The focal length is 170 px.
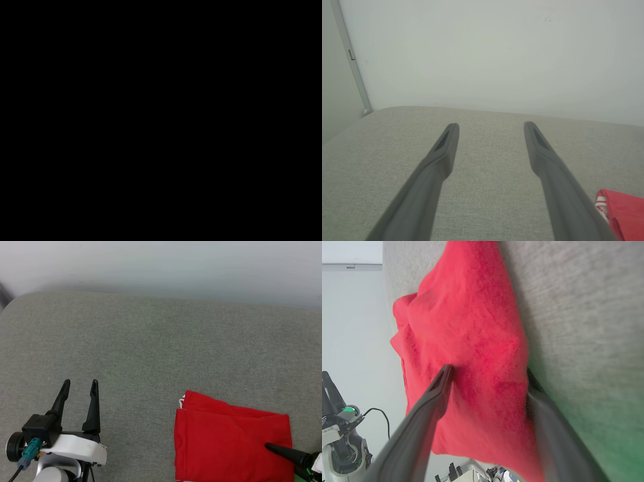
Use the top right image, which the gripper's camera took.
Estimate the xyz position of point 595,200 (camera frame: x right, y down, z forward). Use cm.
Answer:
(16.5, 11.8, 22.7)

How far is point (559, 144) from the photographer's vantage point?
0.339 meters

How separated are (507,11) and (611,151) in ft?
1.589

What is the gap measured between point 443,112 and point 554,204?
0.432 meters

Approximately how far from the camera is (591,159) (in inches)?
11.81

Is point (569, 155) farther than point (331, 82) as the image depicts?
No

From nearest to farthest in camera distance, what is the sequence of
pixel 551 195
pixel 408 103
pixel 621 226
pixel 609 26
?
pixel 551 195 → pixel 621 226 → pixel 609 26 → pixel 408 103

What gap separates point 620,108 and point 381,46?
92.7 centimetres

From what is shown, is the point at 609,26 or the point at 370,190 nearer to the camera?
the point at 370,190

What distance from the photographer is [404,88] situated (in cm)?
67.9

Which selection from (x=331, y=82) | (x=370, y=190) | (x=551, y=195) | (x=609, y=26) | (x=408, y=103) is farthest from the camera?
(x=408, y=103)

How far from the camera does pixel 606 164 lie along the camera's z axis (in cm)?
28.7

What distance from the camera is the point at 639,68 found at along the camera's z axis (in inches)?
20.17

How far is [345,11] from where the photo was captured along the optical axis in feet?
1.826

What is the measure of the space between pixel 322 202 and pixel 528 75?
1.929 feet

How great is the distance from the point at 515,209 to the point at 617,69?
60.8 centimetres

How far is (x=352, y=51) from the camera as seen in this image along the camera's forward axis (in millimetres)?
621

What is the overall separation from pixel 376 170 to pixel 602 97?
2.346 feet

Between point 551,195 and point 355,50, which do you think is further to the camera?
point 355,50

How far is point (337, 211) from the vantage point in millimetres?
226

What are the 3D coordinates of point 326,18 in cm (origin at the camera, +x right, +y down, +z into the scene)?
(-47.5, -31.2, 50.5)

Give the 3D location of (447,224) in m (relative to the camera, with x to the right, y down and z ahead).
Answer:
(-0.043, 0.128, 0.209)

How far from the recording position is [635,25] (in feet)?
1.501
